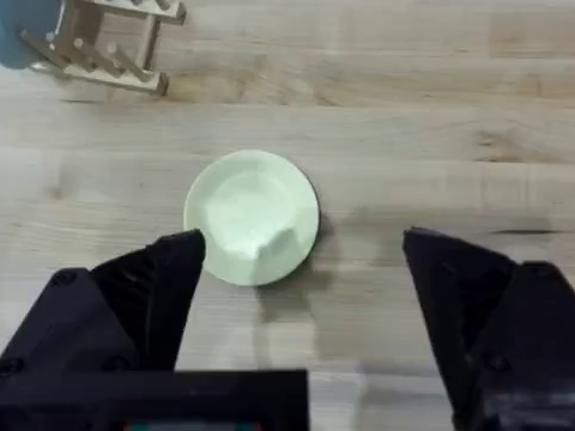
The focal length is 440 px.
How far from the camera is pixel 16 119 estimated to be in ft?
1.33

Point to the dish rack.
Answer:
(109, 48)

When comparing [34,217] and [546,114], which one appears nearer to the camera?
[546,114]

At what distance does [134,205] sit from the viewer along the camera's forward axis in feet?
1.27

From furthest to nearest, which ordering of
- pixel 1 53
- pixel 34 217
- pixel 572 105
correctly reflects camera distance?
pixel 34 217 → pixel 572 105 → pixel 1 53

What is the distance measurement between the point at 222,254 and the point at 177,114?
0.13 meters

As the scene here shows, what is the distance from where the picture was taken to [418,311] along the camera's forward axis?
35.9 cm

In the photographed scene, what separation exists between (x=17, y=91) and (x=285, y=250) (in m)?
0.29

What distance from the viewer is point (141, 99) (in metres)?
0.40

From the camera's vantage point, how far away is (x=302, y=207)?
1.204 feet

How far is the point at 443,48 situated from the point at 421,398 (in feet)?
0.97

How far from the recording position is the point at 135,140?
0.39 metres

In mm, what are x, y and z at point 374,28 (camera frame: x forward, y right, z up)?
(381, 76, 165)

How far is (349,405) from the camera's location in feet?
1.18

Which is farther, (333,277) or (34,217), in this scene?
(34,217)

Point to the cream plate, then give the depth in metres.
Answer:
[252,216], 0.372 metres

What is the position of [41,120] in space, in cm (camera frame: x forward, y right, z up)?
(40.3, -22.3, 8.7)

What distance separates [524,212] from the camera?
1.173ft

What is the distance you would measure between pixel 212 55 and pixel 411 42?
176 millimetres
